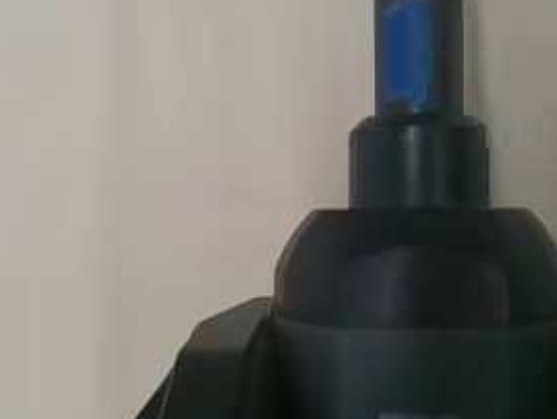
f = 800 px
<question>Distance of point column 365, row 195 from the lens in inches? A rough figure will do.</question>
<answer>3</answer>
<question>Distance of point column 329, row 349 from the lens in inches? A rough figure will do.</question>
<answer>3</answer>
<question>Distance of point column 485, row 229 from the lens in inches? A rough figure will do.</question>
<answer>3</answer>
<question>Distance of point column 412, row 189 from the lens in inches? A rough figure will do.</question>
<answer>3</answer>
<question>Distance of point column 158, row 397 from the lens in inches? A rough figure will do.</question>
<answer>3</answer>
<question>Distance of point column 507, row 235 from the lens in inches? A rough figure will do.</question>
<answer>3</answer>
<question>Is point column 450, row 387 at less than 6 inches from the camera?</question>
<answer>yes</answer>
